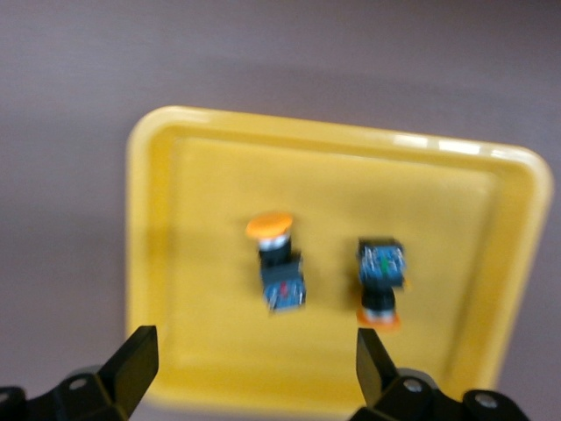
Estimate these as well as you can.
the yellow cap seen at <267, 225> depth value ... 28.1 centimeters
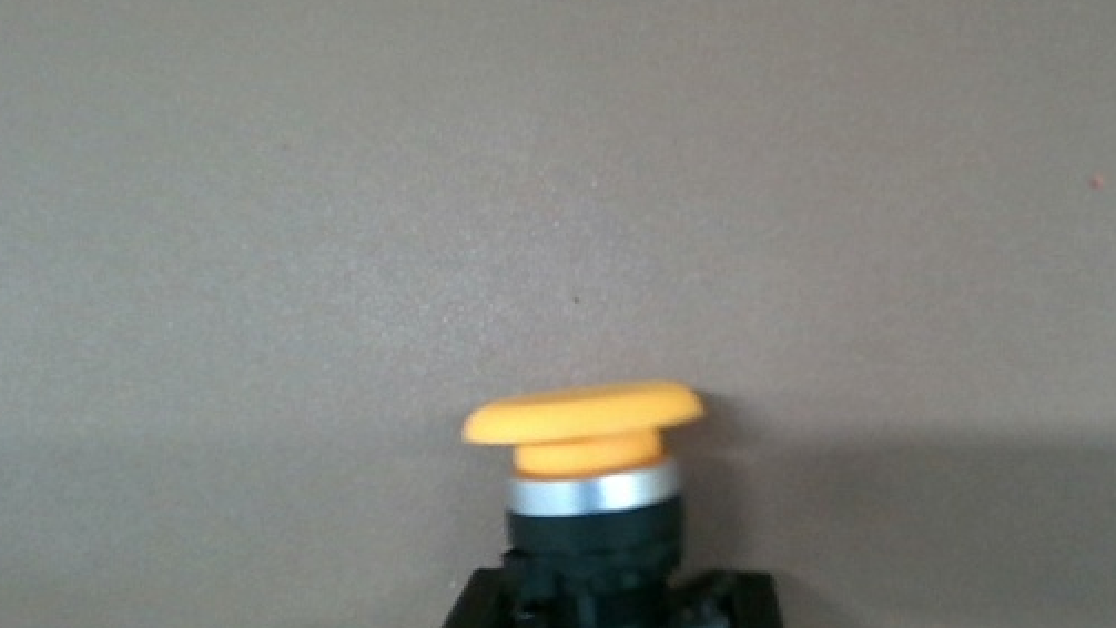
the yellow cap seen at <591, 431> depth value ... 13.9 centimeters
